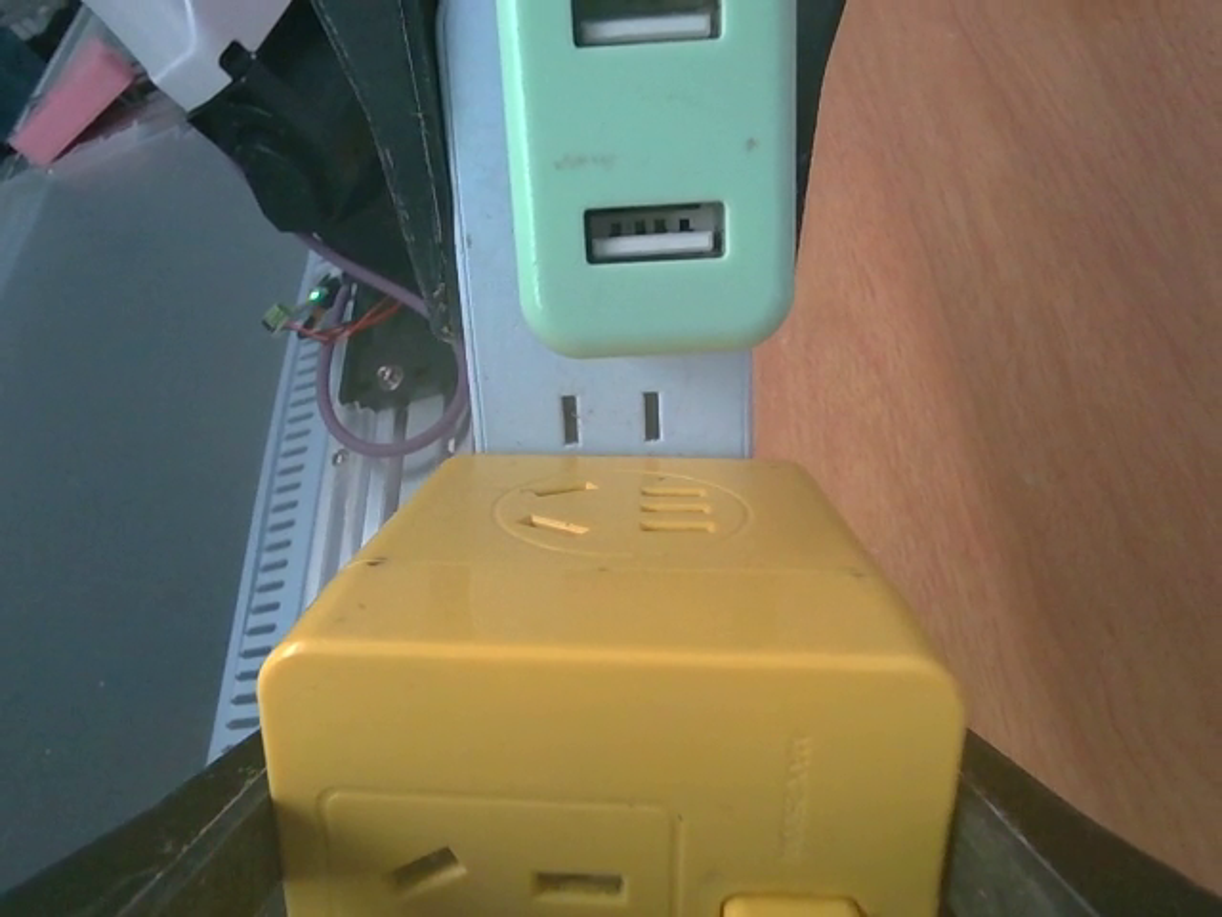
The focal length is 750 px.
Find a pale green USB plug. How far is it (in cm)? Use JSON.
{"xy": [646, 106], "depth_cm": 8.5}
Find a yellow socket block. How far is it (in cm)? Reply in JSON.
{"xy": [600, 686], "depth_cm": 6.4}
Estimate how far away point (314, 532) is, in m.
0.384
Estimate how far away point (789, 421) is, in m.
0.318
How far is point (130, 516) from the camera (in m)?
0.442
